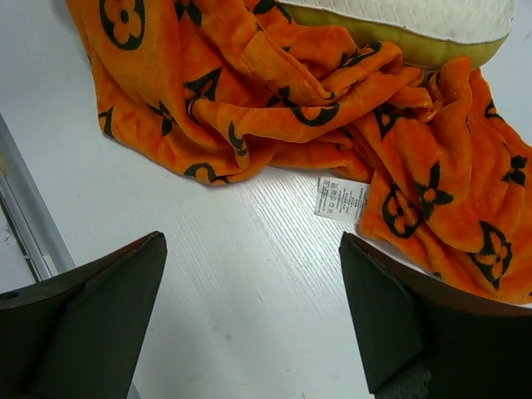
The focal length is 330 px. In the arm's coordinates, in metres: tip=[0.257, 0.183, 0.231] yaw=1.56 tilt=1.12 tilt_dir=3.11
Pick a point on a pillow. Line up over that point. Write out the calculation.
Pillow: pixel (435, 31)
Where the gripper would land: (249, 264)
Gap right in the image ≈ 0.178 m
Gap up in the image ≈ 0.224 m
Image right, in the arm's axes = (cos(yaw), sin(yaw)) = (cos(1.56), sin(1.56)) = (0.011, 1.000)
Image up, in the arm's axes = (-sin(yaw), cos(yaw)) = (-1.000, 0.011)
Move = gap right × image right + gap up × image up = 0.178 × (0.011, 1.000) + 0.224 × (-1.000, 0.011) = (-0.222, 0.180) m
New position = tip + move = (0.257, 0.183) + (-0.222, 0.180) = (0.035, 0.363) m
Distance to move = √((-0.222)² + 0.180²) = 0.286 m
Lined up before moving (within 0.02 m)? 0.286 ≥ 0.02, so no
